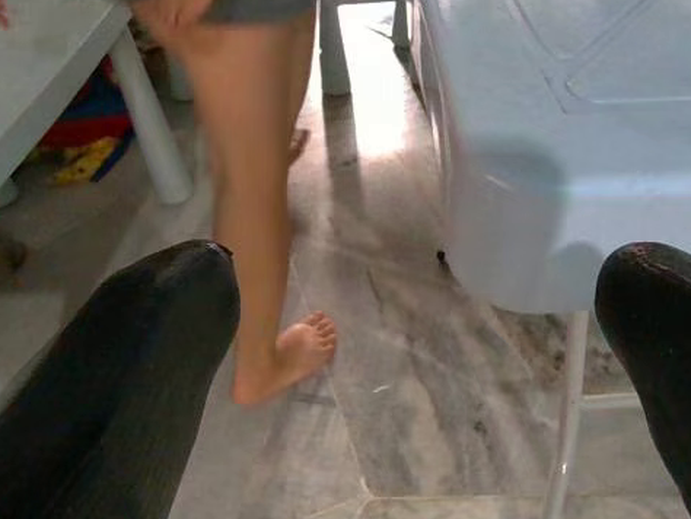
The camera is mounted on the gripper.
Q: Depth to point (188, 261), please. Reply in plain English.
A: In camera coordinates, point (188, 261) has a depth of 8.5 centimeters.
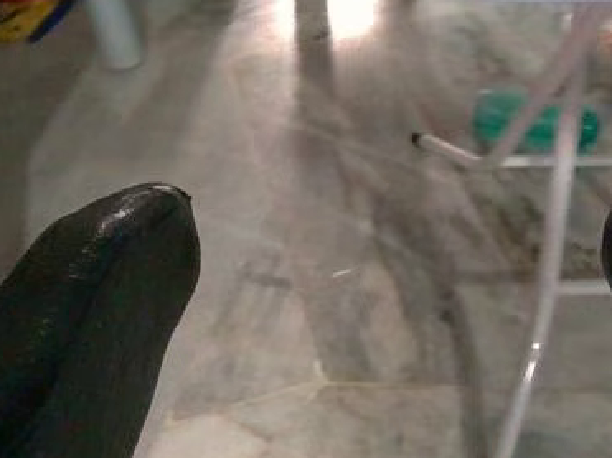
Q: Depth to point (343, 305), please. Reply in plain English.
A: In camera coordinates, point (343, 305) has a depth of 93.5 centimeters.
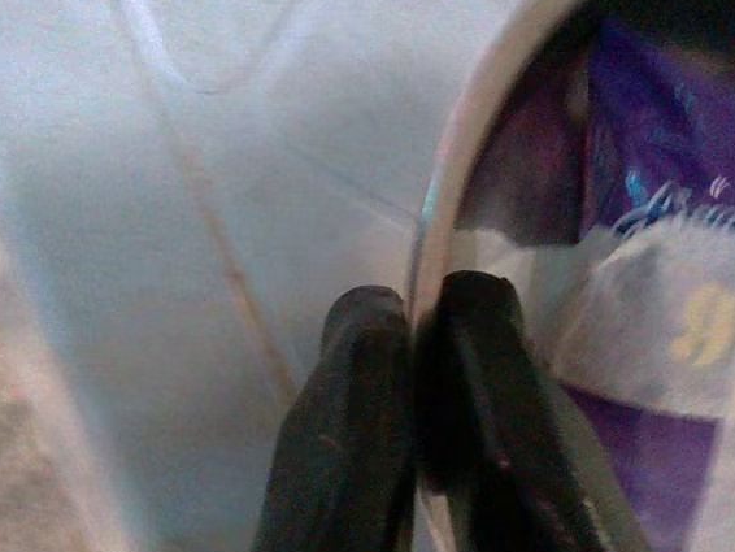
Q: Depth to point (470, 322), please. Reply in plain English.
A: In camera coordinates, point (470, 322) has a depth of 7.6 centimeters.
